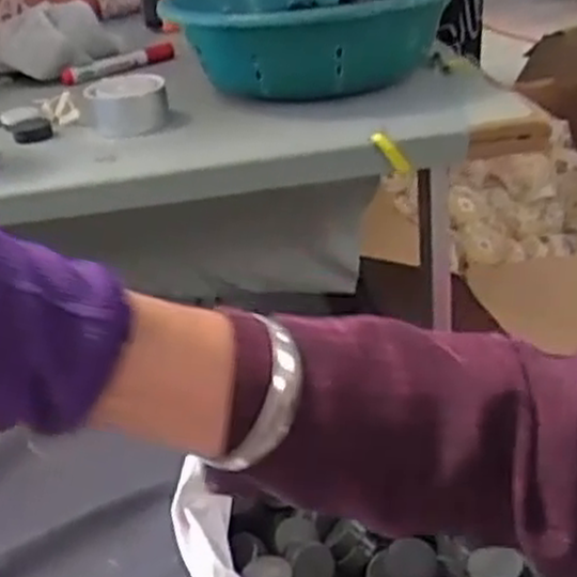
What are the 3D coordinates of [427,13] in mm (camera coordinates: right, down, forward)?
(108, -214, 674)

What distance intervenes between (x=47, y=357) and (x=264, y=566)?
32.8 centimetres

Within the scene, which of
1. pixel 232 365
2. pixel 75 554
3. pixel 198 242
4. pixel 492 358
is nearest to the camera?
pixel 232 365

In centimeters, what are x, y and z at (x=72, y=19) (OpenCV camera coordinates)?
(-23.0, -28.6, 89.5)

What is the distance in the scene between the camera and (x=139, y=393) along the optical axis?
11.64 inches

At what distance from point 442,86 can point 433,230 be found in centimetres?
37.3

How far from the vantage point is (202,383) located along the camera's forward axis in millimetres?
305

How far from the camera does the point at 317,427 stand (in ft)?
1.067

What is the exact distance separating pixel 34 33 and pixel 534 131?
0.508m

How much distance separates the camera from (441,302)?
116.8 centimetres

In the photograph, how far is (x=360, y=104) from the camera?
2.326 ft

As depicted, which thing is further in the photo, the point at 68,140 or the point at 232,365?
the point at 68,140

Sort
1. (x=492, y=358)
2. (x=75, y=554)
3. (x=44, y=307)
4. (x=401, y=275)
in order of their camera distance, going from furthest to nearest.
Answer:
(x=401, y=275), (x=75, y=554), (x=492, y=358), (x=44, y=307)

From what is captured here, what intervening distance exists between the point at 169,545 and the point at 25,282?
32.1 cm

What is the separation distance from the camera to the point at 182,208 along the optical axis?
24.88 inches

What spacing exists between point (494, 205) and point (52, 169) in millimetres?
1011

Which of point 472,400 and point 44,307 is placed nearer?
point 44,307

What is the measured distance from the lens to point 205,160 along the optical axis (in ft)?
2.034

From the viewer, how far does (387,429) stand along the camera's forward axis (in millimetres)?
330

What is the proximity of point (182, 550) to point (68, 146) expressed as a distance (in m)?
0.340

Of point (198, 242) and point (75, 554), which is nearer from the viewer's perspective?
point (75, 554)

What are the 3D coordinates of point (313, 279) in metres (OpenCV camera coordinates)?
(0.024, -0.009, 0.823)

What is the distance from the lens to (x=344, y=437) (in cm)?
32.8
